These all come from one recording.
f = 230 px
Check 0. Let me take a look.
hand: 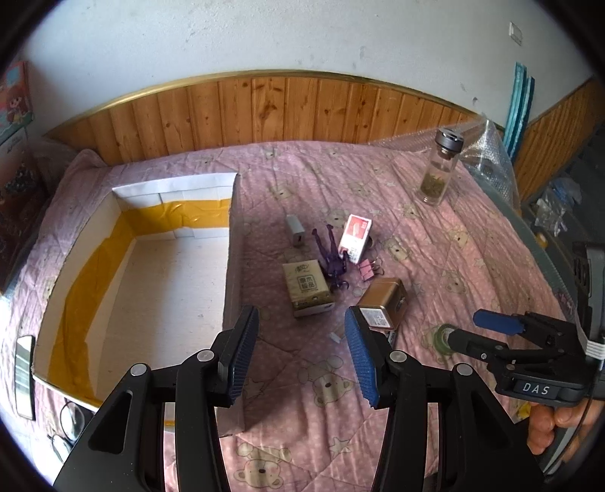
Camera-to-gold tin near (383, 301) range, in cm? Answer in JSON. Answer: {"answer_cm": 25.7}
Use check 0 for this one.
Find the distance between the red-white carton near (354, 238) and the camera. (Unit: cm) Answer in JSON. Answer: {"answer_cm": 34.9}
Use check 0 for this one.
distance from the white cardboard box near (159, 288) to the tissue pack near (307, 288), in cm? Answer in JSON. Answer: {"answer_cm": 22.1}
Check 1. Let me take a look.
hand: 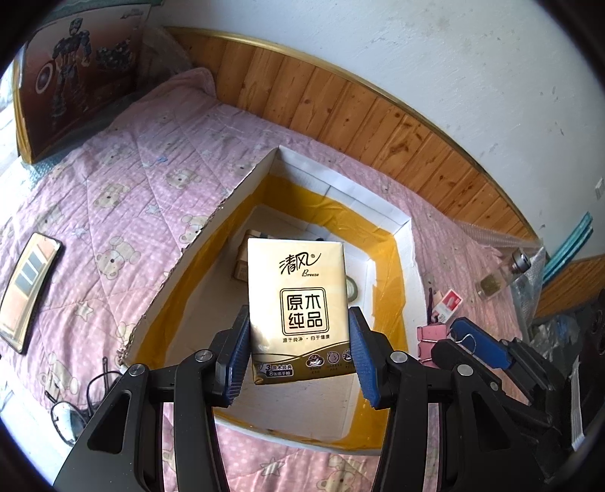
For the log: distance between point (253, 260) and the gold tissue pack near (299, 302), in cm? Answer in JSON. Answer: {"answer_cm": 3.1}
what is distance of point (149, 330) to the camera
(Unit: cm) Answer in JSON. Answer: {"answer_cm": 13.6}
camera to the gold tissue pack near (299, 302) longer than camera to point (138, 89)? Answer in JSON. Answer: {"answer": false}
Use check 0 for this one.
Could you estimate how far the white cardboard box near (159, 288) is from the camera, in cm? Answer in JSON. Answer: {"answer_cm": 30.4}
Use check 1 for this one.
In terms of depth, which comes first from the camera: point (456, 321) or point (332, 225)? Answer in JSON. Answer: {"answer": "point (456, 321)"}
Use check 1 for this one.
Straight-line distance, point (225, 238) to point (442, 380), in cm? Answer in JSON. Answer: {"answer_cm": 24.8}
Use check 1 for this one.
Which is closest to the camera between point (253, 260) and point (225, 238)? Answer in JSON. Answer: {"answer": "point (253, 260)"}
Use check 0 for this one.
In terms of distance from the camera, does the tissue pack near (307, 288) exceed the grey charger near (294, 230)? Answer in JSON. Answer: {"answer": false}
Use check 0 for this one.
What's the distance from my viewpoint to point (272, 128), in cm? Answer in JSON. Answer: {"answer_cm": 61.5}
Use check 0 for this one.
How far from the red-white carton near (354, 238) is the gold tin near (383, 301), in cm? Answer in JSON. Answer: {"answer_cm": 12.2}
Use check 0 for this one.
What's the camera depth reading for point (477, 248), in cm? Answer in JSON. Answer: {"answer_cm": 36.9}
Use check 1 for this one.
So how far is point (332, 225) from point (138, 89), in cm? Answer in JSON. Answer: {"answer_cm": 75.2}
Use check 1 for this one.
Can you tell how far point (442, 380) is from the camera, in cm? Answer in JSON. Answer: {"answer_cm": 6.3}
